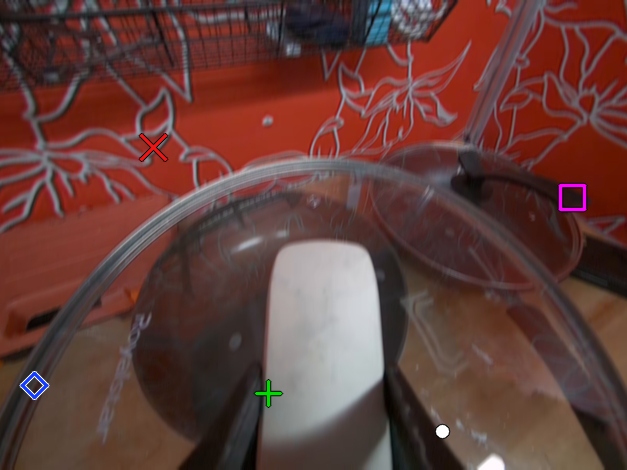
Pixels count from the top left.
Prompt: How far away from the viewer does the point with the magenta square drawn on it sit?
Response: 28.4 cm

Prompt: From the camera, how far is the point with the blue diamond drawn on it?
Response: 13.2 cm

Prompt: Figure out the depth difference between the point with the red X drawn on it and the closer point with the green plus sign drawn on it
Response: 35.1 cm

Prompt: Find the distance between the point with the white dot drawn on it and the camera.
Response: 22.2 cm

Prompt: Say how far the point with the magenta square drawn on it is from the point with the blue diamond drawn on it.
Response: 46.3 cm

